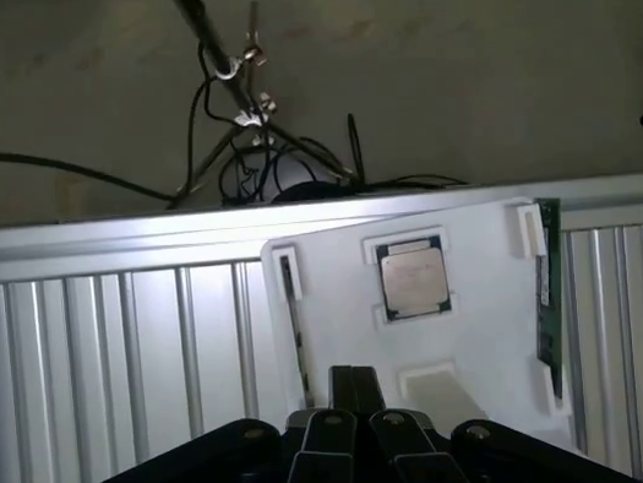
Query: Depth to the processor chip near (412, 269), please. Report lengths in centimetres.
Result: around 32.3 cm
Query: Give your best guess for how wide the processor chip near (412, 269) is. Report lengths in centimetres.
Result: around 4.3 cm
